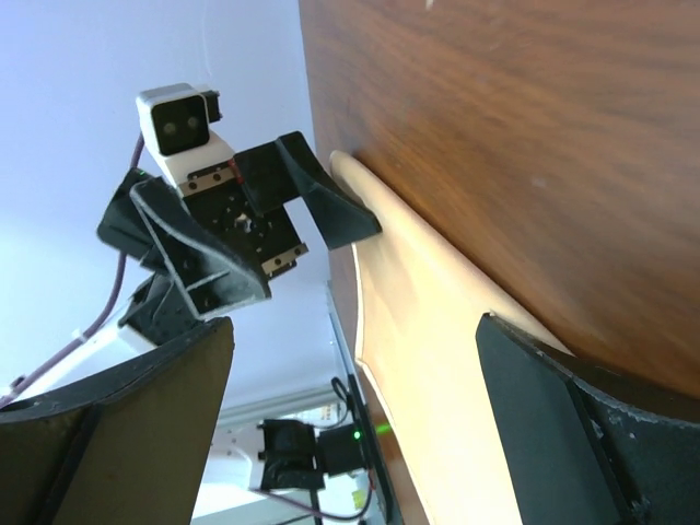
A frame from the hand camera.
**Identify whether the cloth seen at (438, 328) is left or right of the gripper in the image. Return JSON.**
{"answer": "right"}

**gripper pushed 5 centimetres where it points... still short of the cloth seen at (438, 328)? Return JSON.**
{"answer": false}

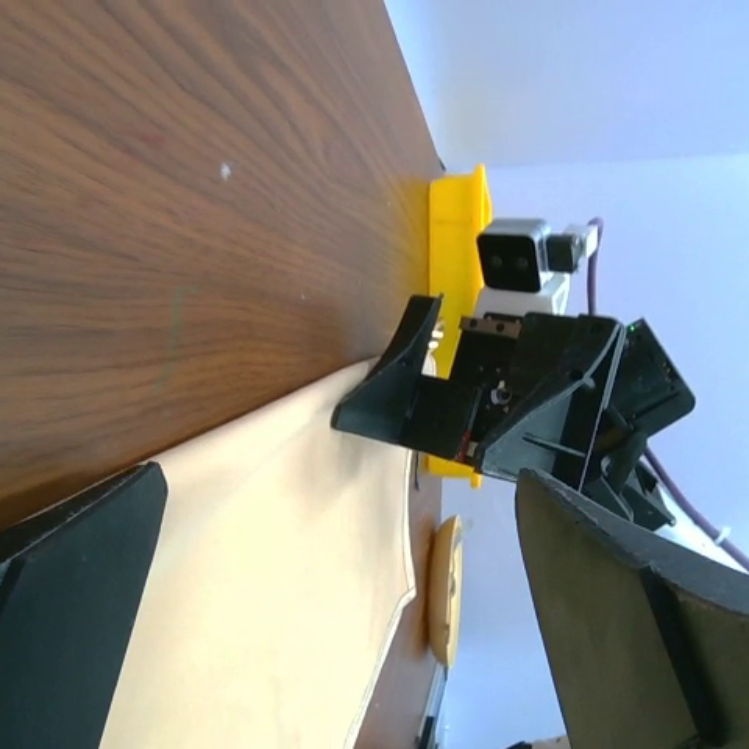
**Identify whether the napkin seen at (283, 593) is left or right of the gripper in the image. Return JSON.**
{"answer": "left"}

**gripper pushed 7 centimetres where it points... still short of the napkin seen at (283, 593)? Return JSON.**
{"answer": false}

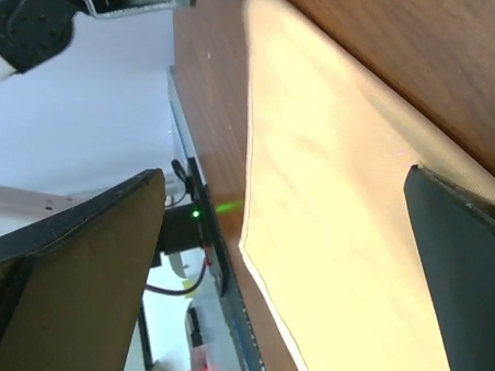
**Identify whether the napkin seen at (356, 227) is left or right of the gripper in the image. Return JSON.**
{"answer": "right"}

